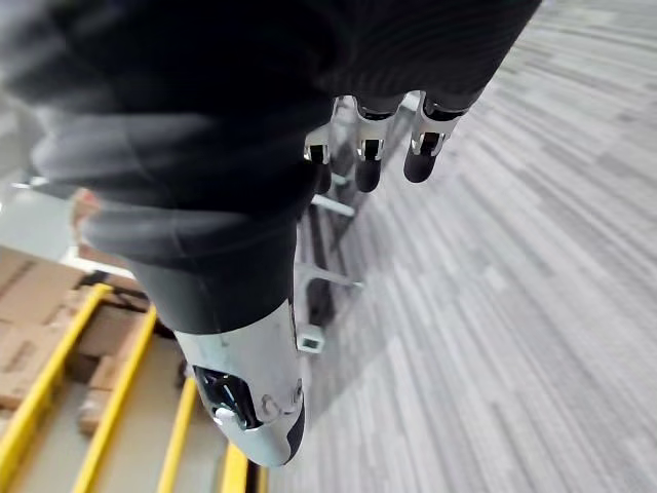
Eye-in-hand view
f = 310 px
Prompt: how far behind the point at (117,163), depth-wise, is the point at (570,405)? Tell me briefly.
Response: Roughly 56.2 centimeters farther from the camera.

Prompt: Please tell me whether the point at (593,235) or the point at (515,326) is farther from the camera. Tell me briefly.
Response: The point at (515,326), by depth.

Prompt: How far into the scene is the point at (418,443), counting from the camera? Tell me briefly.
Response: The camera is 92.9 centimeters from the point at (418,443).

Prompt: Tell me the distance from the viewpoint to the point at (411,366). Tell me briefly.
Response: About 104.8 centimeters from the camera.

